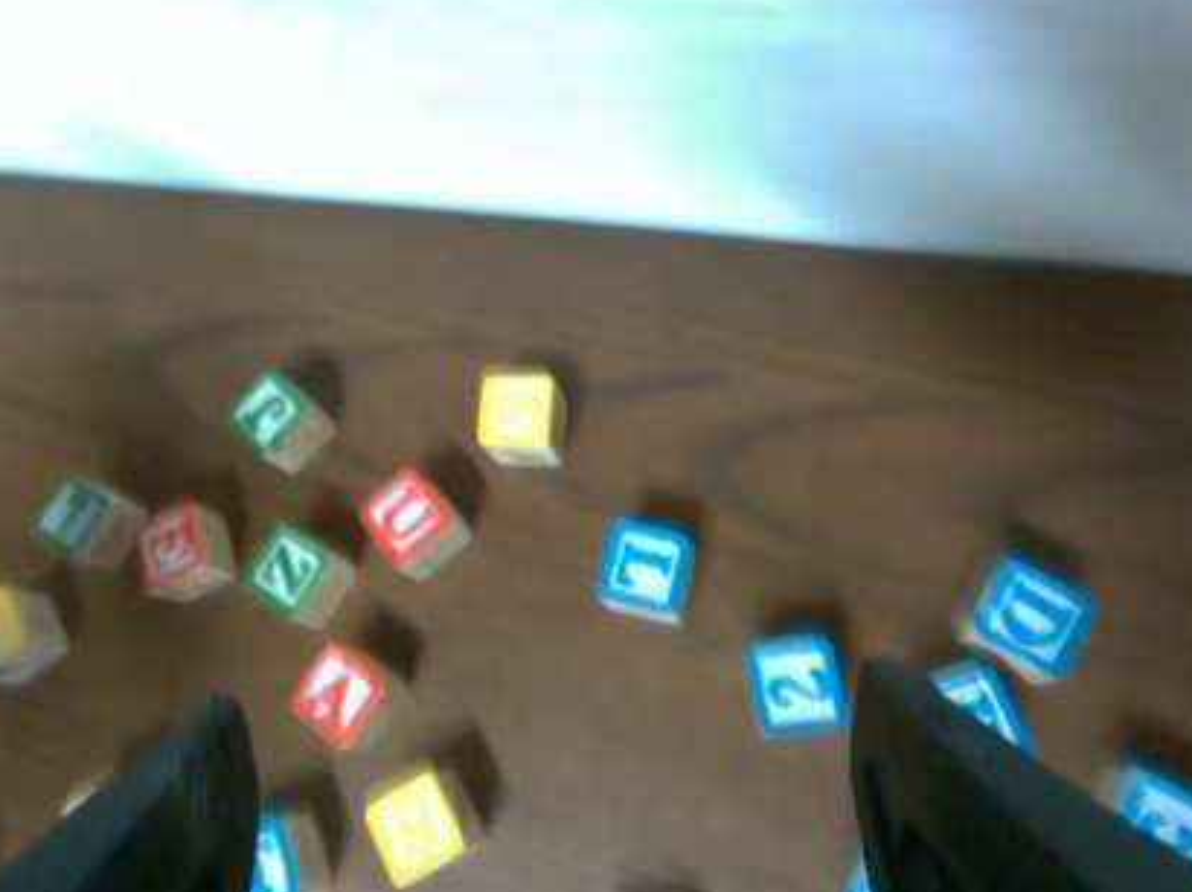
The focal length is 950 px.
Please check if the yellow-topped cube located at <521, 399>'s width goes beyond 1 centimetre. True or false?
True
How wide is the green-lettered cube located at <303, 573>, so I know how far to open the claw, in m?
0.040 metres
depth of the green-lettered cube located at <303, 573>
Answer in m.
0.385 metres
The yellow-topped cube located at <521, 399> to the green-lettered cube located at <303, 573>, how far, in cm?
11.4 centimetres
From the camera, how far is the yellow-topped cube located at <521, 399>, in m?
0.387 metres
